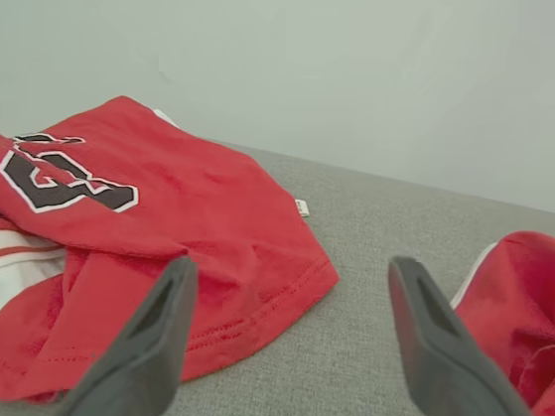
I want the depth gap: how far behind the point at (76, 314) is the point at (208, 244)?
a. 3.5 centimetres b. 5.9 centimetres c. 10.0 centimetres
b
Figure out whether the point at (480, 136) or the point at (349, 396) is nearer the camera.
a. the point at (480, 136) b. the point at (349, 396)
b
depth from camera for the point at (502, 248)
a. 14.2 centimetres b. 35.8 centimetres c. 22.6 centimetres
c
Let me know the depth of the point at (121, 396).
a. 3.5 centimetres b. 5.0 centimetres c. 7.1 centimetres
c
